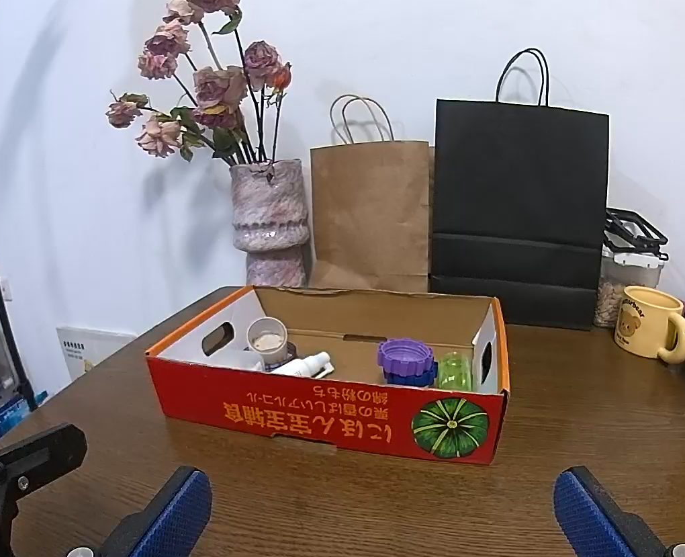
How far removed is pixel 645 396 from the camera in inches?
13.89

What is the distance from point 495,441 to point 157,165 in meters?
0.86

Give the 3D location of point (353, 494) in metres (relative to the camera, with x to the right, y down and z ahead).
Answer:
(0.006, 0.156, 0.271)

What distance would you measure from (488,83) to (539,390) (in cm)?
48.8

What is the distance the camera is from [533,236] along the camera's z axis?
1.759ft

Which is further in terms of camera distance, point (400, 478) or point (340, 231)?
point (340, 231)

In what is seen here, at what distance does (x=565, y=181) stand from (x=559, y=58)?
241mm

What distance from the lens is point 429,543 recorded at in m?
0.22

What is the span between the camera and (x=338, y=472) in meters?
0.30

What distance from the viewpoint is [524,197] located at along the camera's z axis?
529 mm

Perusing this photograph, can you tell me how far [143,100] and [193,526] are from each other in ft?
2.50

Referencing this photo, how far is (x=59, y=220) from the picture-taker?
3.245ft

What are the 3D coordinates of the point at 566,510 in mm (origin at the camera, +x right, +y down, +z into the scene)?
(58, 59, 83)

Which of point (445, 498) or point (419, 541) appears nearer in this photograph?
point (419, 541)

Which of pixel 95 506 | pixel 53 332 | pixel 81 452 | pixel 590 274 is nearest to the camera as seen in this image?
pixel 81 452

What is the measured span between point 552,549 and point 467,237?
44.0cm

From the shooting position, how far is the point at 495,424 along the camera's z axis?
10.75 inches

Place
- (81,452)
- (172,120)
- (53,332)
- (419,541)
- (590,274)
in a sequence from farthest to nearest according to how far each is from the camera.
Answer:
(53,332) → (172,120) → (590,274) → (419,541) → (81,452)

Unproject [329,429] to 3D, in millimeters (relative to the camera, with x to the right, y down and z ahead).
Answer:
(-12, 121, 318)

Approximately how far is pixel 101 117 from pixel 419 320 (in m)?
0.92

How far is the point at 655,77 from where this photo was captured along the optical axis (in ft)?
1.60

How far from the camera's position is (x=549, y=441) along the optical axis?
0.31 m

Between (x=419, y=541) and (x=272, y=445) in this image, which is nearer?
(x=419, y=541)
